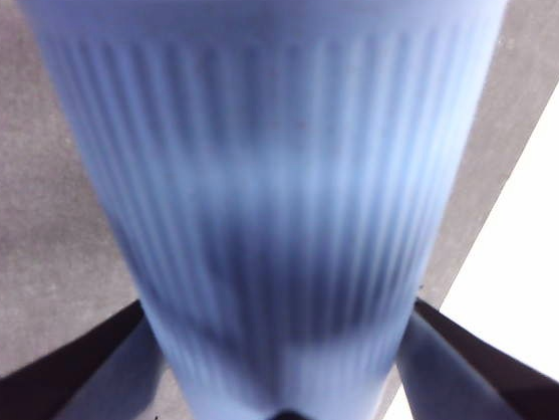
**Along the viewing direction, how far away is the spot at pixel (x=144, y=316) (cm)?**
10.6 centimetres

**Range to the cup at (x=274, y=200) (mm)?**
60 millimetres

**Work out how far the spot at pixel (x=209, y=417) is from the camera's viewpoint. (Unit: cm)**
10.0 centimetres

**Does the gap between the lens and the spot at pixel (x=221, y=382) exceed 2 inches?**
yep

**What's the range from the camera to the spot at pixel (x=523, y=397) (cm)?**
7.4 centimetres

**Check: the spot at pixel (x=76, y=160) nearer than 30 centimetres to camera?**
yep

